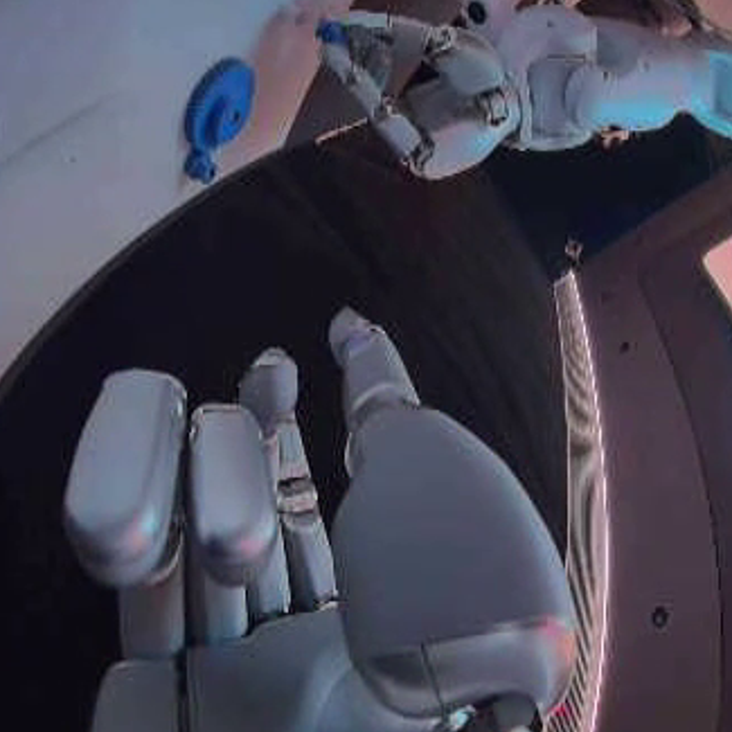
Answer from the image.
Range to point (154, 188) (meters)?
approx. 0.172 meters
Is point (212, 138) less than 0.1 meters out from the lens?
no
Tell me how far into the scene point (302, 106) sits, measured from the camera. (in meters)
approx. 0.301 meters
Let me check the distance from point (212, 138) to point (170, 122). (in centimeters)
approx. 3.5 centimeters
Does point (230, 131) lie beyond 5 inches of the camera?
yes
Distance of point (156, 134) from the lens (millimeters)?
approx. 142 millimeters
